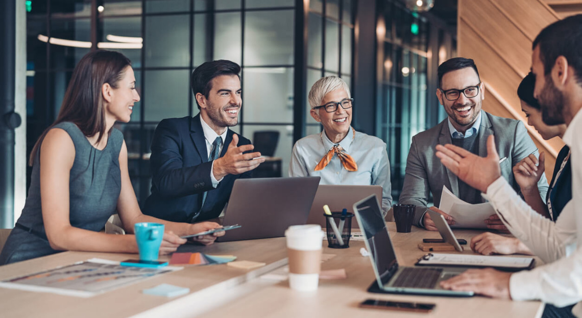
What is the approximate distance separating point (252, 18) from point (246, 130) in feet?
4.02

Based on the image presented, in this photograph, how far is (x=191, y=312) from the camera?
3.87ft

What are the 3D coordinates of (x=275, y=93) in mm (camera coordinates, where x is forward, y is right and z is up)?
(6113, -170, 712)

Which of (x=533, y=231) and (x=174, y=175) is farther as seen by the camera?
(x=174, y=175)

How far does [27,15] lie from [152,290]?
616 cm

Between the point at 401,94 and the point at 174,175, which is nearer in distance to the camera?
the point at 174,175

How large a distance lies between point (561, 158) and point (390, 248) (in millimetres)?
1001

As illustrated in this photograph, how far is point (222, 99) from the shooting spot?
2.62 metres

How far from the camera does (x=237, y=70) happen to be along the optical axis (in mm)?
2717

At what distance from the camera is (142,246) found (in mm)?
1497

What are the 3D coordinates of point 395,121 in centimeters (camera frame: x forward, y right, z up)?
(895, 168, 60)

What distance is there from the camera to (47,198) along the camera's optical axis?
1.70m

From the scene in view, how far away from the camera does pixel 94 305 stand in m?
1.12

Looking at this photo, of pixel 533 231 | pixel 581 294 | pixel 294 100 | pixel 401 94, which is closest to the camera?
pixel 581 294

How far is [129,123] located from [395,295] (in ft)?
18.4

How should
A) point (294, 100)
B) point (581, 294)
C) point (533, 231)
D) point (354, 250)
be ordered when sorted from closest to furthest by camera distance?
point (581, 294) → point (533, 231) → point (354, 250) → point (294, 100)

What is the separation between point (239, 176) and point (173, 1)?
415cm

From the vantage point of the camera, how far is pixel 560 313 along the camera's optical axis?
5.96ft

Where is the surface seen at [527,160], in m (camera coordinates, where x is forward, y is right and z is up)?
(2.02, 0.85, -0.01)

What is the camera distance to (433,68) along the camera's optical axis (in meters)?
10.9

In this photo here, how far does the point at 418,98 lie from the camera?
10297 mm

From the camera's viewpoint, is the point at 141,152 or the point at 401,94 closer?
the point at 141,152

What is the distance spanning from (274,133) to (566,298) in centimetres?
505
